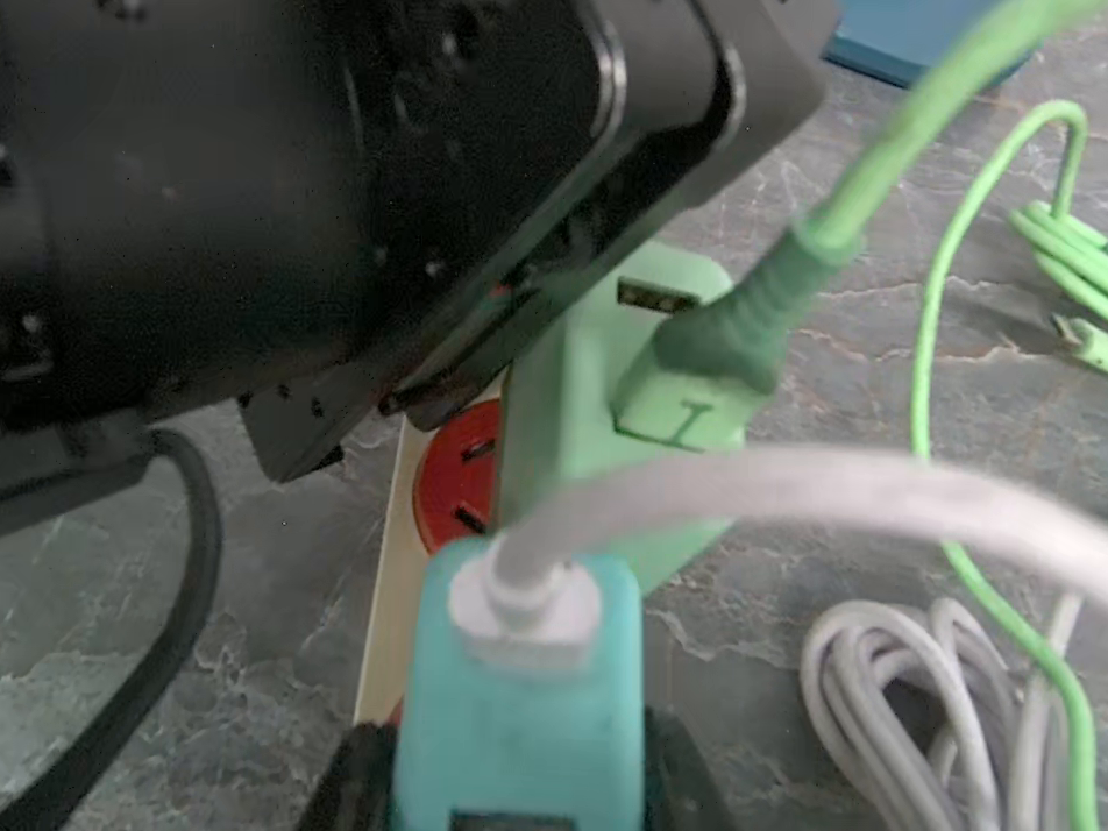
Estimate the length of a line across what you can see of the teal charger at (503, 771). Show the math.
True size ≈ 2.4 cm
Edge pixels: (395, 763), (642, 782)
Size in the image = sqrt((642 - 395)^2 + (782 - 763)^2) = 248 px
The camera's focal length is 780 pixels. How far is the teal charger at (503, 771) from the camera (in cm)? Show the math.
Distance = focal length * true size / size in the image = 780 * 2.4 / 248 = 7.5 cm
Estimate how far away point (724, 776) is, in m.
0.148
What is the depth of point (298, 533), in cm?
17.0
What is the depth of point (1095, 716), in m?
0.157
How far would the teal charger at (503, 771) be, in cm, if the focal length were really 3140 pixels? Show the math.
Distance = focal length * true size / size in the image = 3140 * 2.4 / 248 = 30.4 cm
